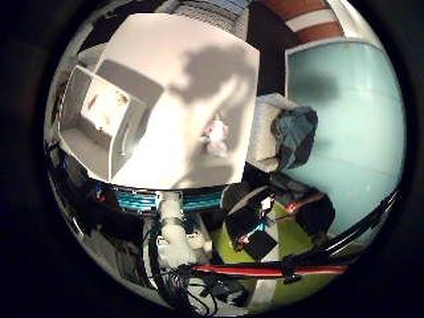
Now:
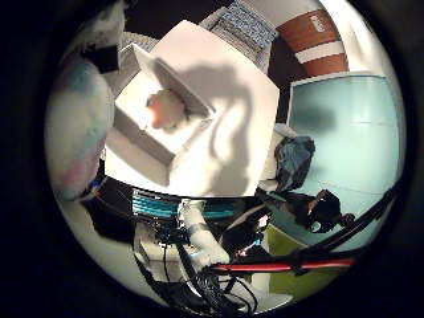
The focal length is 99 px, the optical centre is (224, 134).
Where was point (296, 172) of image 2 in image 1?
[298, 148]
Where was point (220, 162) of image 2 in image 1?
[182, 148]
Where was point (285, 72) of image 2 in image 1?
[275, 40]
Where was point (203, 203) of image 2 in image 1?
[180, 194]
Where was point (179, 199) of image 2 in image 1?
[152, 192]
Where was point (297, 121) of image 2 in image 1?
[296, 90]
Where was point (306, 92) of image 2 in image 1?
[303, 59]
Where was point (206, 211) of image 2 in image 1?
[185, 202]
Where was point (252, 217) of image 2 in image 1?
[253, 200]
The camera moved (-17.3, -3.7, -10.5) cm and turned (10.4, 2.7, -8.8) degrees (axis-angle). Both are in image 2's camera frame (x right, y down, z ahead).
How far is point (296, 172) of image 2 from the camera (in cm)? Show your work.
Match in image 1: (298, 148)
Lens distortion: too large to triangulate
Depth ≈ 114.4 cm
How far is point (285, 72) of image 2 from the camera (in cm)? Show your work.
Match in image 1: (275, 40)
Lens distortion: too large to triangulate
Depth ≈ 225.9 cm
